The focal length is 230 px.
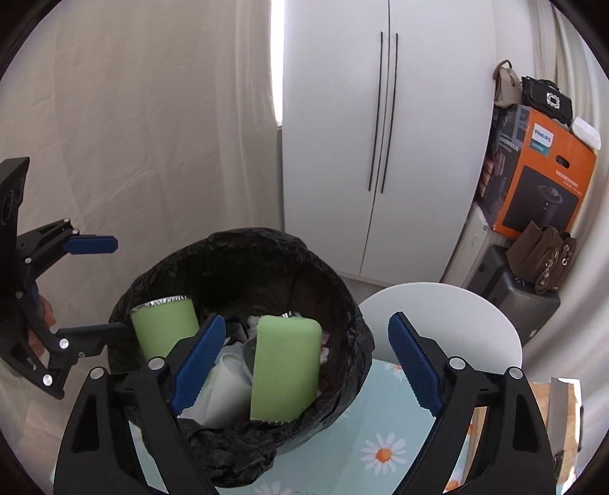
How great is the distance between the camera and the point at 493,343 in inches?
11.67

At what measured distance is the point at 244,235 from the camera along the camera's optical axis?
0.894 ft

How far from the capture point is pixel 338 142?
1.006 metres

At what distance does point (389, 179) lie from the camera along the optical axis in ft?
3.349

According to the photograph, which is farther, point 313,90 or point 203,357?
point 313,90

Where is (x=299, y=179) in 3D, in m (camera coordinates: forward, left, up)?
(1.203, 0.023, 0.392)

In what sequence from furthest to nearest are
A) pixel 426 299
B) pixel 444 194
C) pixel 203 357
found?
pixel 444 194 → pixel 426 299 → pixel 203 357

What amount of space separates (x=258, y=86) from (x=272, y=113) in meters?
0.185

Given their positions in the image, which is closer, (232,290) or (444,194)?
(232,290)

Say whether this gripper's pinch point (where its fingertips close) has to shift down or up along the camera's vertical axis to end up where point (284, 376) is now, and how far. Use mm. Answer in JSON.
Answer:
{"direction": "down", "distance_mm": 56}

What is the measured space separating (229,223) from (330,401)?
84.3 cm

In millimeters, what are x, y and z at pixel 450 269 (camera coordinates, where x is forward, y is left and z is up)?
(1129, -824, -89)

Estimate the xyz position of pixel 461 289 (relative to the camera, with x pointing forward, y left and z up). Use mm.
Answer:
(347, -284, -66)

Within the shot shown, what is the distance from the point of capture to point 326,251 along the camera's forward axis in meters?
1.427

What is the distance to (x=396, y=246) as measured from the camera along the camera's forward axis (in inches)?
47.88

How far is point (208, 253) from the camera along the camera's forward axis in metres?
0.272

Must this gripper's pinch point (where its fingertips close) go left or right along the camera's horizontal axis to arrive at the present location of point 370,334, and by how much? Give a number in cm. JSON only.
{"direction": "right", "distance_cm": 5.3}

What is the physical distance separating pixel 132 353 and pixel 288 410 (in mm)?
160

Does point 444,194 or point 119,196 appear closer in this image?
point 119,196

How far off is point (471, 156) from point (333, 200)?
74.0 centimetres

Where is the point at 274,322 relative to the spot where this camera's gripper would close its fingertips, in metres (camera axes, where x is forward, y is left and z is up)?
(0.043, 0.023, -0.016)

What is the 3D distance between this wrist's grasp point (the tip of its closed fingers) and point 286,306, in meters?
0.199

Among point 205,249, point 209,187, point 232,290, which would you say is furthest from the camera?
point 209,187

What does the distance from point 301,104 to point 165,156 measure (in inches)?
28.26

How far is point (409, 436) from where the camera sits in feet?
0.743

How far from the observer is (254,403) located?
0.489ft

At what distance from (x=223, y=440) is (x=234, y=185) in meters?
0.865
